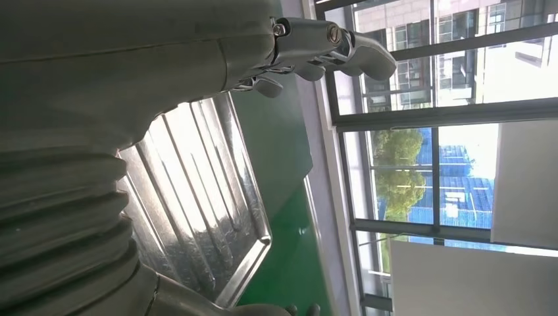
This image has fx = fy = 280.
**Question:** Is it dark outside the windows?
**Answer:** No, it is daylight.

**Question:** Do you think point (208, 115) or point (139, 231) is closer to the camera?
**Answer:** That would be point (139, 231).

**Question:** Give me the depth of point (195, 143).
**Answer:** That's 303 millimeters.

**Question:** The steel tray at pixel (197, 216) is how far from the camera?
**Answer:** 307 millimeters from the camera.

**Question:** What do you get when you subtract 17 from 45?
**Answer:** Subtracting 17 from 45 gives 28.

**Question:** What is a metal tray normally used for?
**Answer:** Holding or carrying items

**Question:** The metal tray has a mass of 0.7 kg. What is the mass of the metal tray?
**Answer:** The metal tray has a mass of 0.7 kg.

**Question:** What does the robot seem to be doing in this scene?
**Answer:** It seems to be reaching over a shiny metal tray on a green surface.

